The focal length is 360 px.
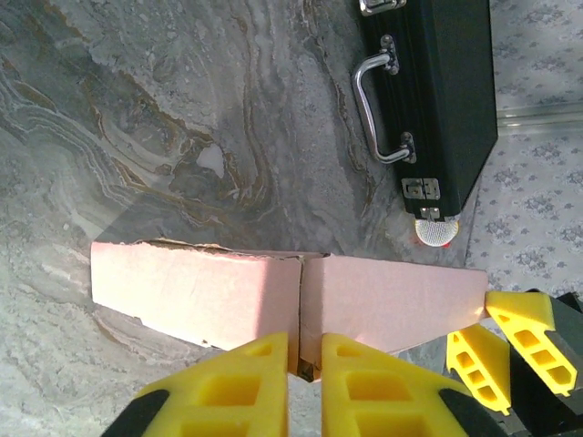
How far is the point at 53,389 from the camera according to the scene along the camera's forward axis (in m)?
0.165

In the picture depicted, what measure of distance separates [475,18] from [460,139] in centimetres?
13.8

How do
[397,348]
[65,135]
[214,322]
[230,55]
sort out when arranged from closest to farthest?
[214,322] → [397,348] → [65,135] → [230,55]

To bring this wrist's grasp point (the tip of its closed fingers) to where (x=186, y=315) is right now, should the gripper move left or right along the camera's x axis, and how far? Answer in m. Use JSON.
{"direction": "left", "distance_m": 0.037}

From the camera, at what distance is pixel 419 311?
15.1cm

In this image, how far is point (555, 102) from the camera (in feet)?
2.330

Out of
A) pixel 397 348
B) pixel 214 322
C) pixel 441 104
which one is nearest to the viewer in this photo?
pixel 214 322

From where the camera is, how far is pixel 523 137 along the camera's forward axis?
76.7 cm

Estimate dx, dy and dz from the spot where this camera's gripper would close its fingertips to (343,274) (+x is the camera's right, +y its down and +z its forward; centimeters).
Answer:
(1.3, -1.9, 1.3)

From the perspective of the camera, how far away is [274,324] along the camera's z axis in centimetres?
9.4

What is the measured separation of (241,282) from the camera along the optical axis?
9.6 cm

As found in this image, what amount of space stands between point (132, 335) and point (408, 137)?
0.991ft

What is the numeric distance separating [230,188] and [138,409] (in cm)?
18.4

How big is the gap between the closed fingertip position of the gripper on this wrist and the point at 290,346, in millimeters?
4

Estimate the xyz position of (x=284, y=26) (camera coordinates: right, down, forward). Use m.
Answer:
(-0.008, -0.141, 0.259)

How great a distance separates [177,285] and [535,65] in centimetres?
76.0

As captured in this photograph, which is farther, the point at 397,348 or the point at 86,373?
the point at 86,373

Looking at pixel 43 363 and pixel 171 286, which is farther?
pixel 43 363

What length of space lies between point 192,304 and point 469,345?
0.671 feet

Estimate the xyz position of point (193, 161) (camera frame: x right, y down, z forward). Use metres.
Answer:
(-0.061, -0.034, 0.212)

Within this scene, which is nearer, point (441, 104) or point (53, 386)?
point (53, 386)

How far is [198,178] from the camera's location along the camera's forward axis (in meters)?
0.215

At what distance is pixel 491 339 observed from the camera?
25.7 centimetres

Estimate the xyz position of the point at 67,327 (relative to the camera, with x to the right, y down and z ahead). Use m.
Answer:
(-0.108, 0.051, 0.167)

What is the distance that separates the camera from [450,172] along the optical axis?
37.0cm

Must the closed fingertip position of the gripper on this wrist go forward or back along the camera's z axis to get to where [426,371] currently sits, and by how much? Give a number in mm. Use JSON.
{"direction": "back", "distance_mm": 25}

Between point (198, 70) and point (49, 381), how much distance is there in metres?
0.177
